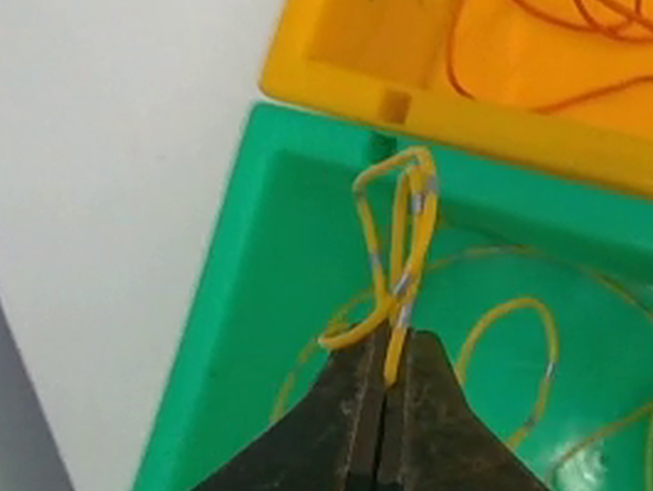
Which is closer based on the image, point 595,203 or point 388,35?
point 595,203

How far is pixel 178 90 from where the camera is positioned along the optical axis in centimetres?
32.8

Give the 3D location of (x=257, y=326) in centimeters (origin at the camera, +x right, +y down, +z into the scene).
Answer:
(-1.6, 1.9, 23.0)

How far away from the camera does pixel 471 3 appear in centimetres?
27.6

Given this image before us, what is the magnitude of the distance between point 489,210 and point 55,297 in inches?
7.36

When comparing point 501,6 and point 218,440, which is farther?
point 501,6

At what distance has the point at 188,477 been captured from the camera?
22.2cm

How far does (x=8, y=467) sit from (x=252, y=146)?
171 mm

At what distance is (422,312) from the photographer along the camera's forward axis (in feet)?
0.908

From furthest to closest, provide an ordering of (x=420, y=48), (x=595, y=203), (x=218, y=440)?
(x=420, y=48)
(x=218, y=440)
(x=595, y=203)

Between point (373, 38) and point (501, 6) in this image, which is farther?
point (501, 6)

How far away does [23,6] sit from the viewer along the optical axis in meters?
0.360

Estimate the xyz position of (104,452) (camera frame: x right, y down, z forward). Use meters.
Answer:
(-0.071, 0.067, 0.320)

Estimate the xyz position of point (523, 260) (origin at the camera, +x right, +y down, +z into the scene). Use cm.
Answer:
(5.5, 0.4, 26.6)

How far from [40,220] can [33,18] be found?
7.4cm

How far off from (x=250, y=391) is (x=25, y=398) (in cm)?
14.0

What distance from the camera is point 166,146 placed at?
12.86 inches

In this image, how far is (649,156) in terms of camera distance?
0.182m

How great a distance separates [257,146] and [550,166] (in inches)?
2.64

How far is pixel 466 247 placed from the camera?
0.893 ft

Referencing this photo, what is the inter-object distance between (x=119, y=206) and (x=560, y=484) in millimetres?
171

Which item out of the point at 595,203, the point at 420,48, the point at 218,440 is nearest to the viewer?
the point at 595,203

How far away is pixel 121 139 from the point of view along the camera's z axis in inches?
13.17
